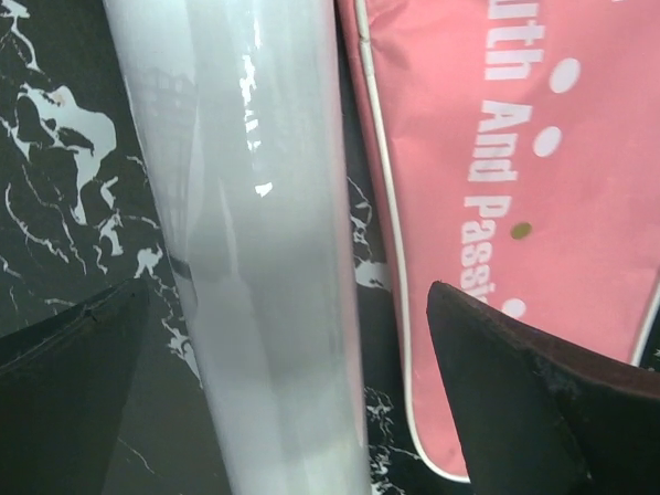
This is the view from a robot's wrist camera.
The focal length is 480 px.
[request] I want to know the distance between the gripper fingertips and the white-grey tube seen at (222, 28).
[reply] 7.7 cm
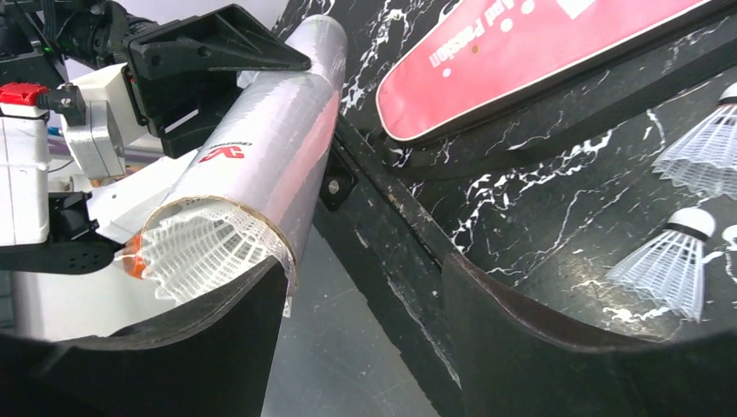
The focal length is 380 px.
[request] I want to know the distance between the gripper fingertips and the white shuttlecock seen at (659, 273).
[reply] 23.5 cm
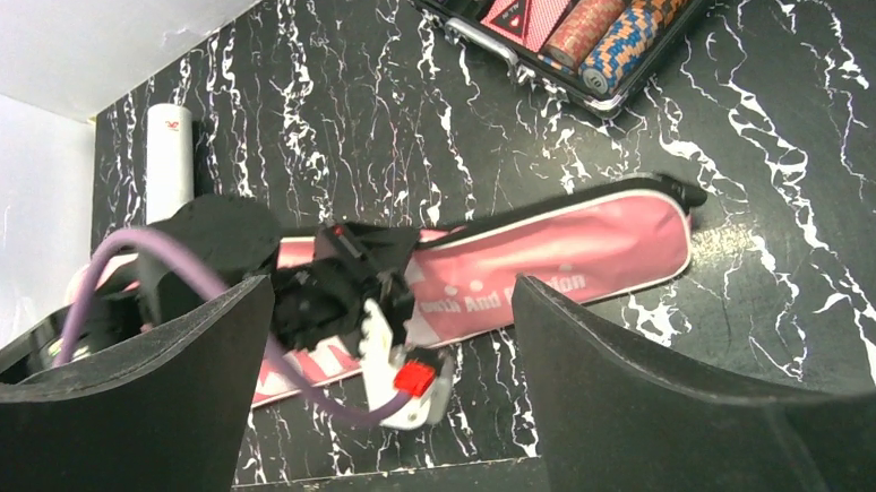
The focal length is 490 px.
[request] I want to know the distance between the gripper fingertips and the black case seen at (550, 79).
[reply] 38.2 cm
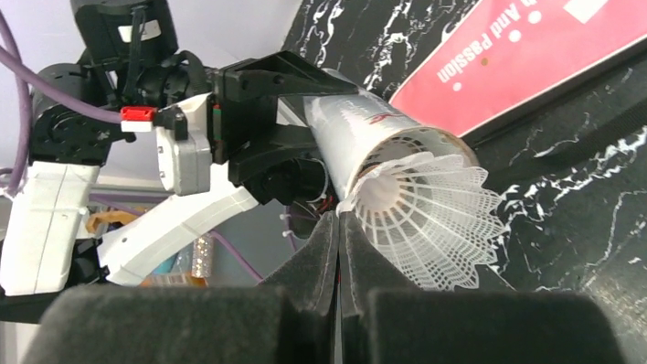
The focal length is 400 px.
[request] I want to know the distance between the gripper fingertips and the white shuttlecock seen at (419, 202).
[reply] 6.8 cm
